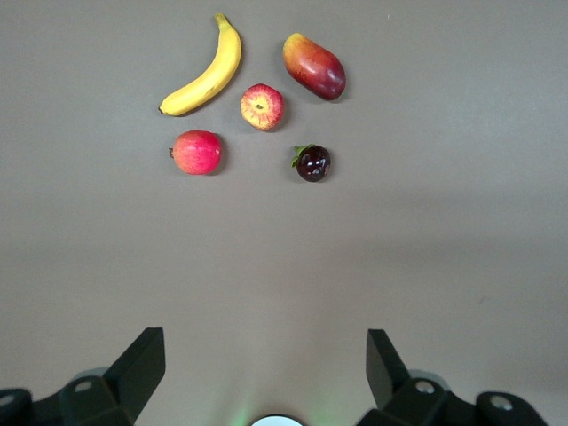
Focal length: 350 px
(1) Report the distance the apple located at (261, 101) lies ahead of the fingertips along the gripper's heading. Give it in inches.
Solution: 15.6
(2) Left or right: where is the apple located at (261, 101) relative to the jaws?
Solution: left
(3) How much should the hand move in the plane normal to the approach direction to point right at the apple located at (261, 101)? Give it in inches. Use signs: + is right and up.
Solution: [-1.2, 8.2]
